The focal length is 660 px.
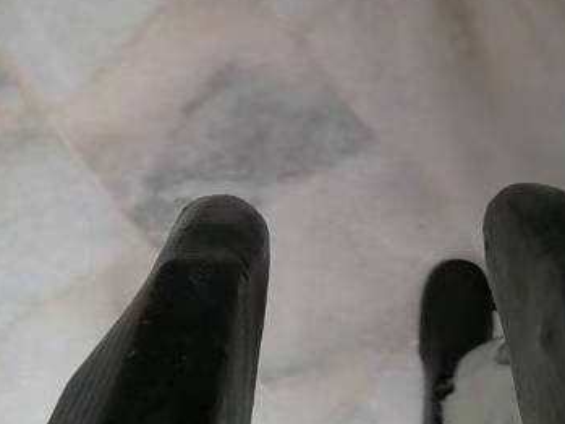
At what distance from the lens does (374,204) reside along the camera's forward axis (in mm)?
658

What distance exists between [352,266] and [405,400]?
14.2cm

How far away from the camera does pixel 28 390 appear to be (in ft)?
2.31

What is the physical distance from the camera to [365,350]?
654mm

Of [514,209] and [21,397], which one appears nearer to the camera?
[514,209]

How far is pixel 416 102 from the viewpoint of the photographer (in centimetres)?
65.6

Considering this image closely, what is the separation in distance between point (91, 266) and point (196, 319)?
2.162ft

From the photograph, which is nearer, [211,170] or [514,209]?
[514,209]

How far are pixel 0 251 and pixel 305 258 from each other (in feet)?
1.05

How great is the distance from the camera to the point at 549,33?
640 mm

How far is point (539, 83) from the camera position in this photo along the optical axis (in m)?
0.64

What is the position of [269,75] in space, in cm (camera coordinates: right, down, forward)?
(-1.2, -14.1, 67.8)

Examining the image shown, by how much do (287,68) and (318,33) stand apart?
0.159 ft

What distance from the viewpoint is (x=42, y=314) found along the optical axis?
0.70 meters

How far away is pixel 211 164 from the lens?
0.68 meters

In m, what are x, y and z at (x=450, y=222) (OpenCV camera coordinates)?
(0.169, 0.011, 0.646)

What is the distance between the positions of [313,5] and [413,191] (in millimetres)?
218

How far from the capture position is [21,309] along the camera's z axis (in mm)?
708

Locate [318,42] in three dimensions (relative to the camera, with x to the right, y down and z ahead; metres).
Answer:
(0.038, -0.174, 0.672)

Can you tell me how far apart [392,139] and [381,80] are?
0.06m

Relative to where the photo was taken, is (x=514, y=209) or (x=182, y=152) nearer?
(x=514, y=209)
